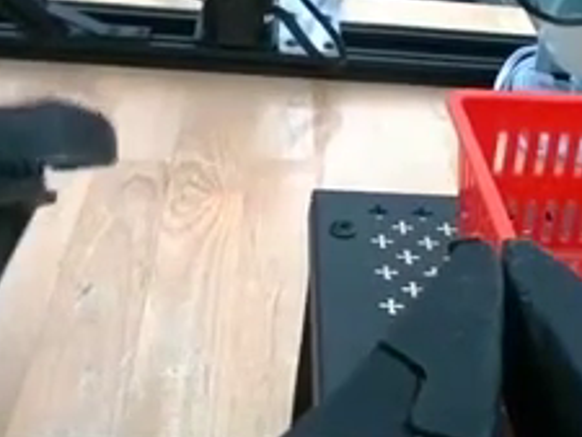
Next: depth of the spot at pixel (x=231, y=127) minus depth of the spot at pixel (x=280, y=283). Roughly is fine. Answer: 13 cm
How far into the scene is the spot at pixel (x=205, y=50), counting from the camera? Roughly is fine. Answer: 66 cm
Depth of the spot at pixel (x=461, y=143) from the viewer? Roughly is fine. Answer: 24 cm
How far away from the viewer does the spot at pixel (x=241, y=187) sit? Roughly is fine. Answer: 55 cm
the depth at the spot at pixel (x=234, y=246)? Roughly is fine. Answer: 50 cm
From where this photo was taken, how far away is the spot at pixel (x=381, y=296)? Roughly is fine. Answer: 27 cm
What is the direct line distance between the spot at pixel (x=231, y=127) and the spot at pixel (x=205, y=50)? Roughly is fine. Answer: 9 cm
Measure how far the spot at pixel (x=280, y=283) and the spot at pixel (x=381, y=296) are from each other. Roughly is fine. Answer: 21 cm
